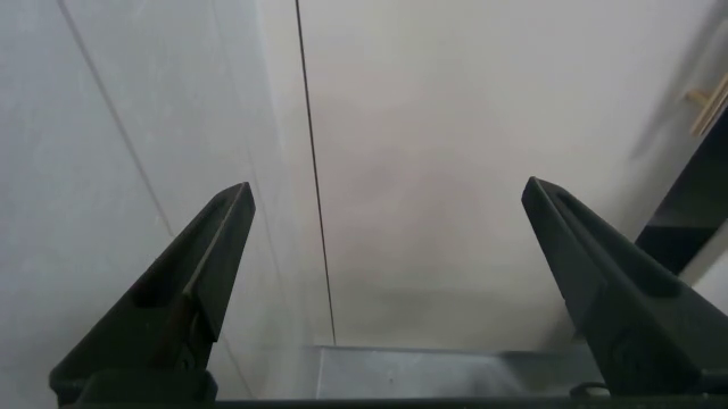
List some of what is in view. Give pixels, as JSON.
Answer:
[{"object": "plain white panel", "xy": [456, 170]}]

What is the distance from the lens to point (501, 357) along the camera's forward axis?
2.496 feet

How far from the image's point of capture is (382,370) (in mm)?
734

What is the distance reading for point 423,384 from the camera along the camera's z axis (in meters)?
0.72

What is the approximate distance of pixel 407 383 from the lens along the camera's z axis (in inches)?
28.25

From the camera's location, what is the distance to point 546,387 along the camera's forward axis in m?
0.72
